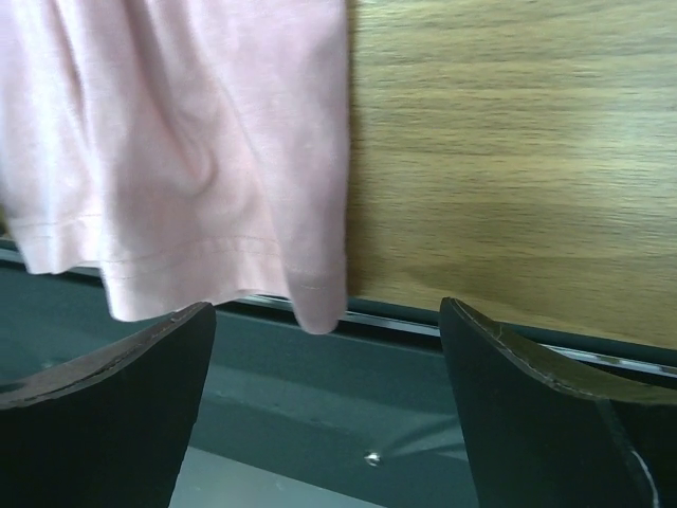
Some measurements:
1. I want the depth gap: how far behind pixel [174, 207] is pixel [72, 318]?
Approx. 9.5 cm
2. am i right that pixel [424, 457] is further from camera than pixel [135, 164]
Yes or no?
Yes
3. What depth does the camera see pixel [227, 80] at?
Approx. 15.1 cm
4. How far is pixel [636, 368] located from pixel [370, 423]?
Approx. 11.9 cm
